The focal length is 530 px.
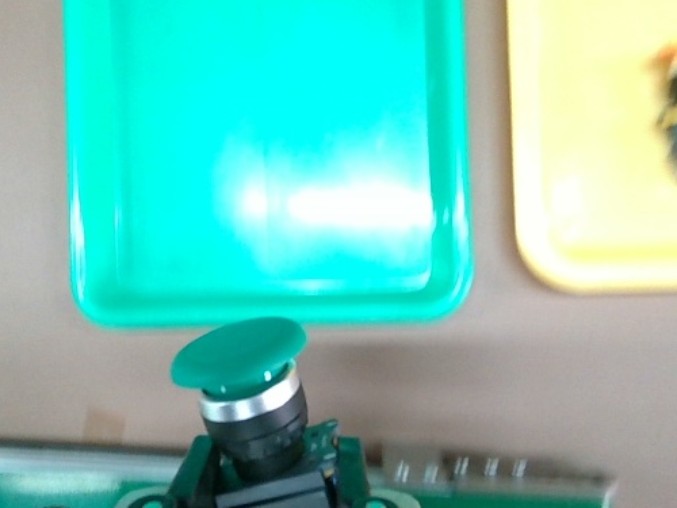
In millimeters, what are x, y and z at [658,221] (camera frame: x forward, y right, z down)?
(322, 192, -19)

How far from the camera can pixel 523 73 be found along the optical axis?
0.306 meters

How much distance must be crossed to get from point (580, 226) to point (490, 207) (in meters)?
0.055

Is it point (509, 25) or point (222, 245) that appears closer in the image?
point (509, 25)

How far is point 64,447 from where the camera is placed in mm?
351

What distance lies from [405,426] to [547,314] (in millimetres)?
112

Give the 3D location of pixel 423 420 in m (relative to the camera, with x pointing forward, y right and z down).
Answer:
(0.330, 0.053, 0.106)

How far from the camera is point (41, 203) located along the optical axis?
1.175 ft

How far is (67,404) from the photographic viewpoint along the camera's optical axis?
351 mm

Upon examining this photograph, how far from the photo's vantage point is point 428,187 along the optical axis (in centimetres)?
33.2

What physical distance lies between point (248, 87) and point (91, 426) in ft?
0.834

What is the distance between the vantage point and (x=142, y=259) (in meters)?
0.349

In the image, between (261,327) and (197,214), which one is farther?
(197,214)

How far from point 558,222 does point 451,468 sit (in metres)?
0.160

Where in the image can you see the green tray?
(96, 155)

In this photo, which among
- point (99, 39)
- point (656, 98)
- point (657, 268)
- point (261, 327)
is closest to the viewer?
point (261, 327)

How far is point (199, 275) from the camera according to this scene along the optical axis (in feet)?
1.131

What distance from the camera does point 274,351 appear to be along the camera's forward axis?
0.139 metres
